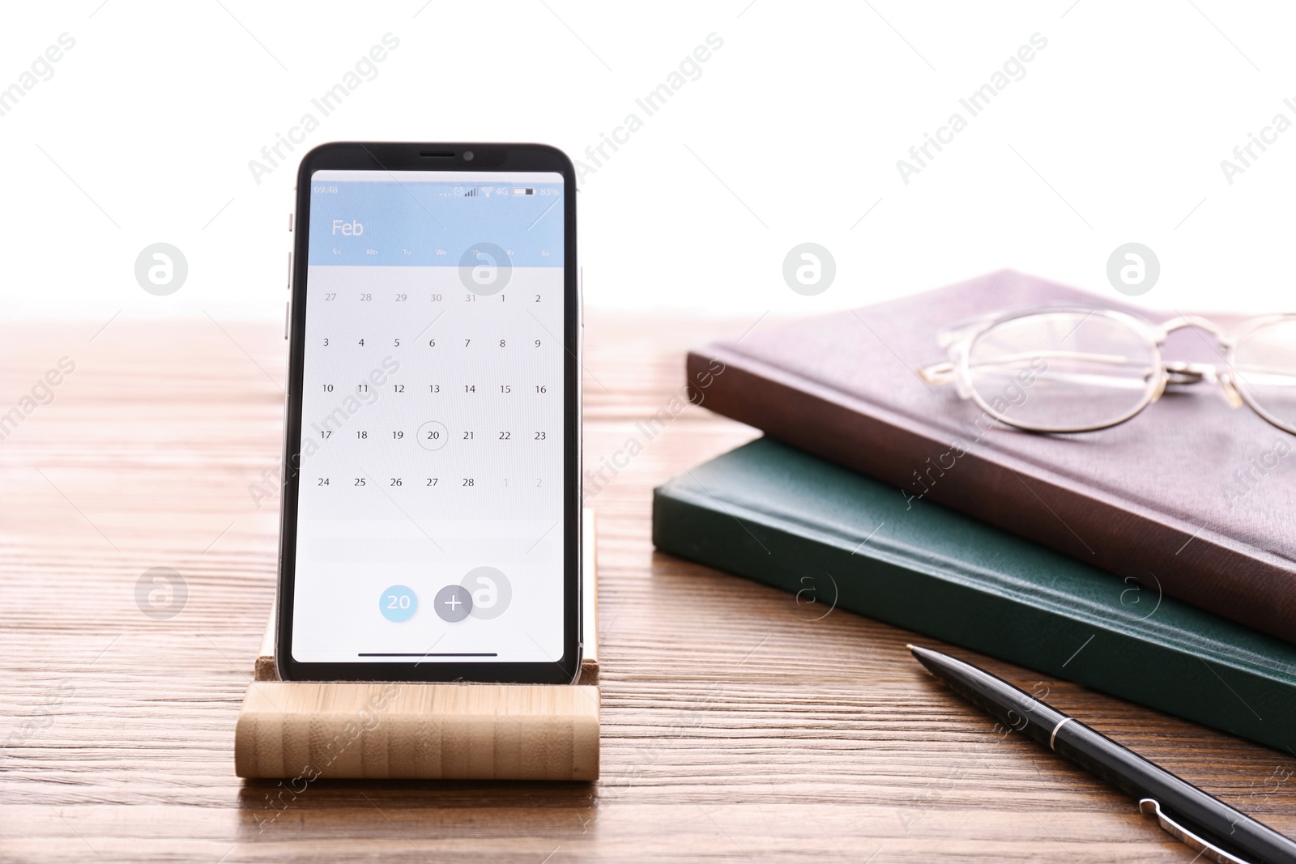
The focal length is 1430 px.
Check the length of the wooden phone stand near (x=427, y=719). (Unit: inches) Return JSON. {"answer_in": 3.3}
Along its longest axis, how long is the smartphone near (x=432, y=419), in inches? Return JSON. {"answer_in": 5.3}
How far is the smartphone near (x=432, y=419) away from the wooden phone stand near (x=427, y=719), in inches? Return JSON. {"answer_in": 3.0}
